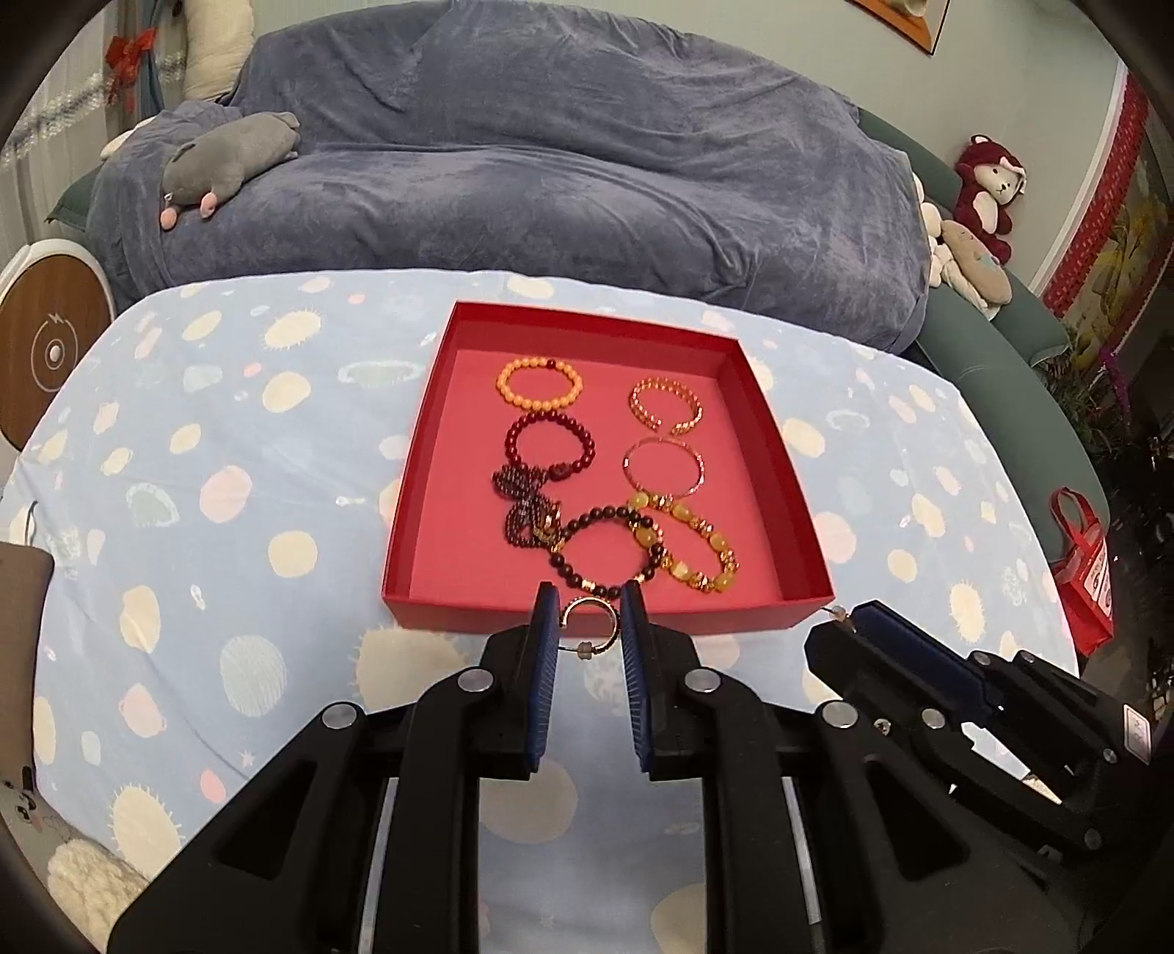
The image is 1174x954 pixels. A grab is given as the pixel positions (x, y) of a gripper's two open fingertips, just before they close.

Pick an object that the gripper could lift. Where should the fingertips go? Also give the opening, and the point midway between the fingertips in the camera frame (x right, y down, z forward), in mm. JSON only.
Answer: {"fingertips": [[408, 439], [447, 442]], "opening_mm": 26, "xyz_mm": [-102, -24, 276]}

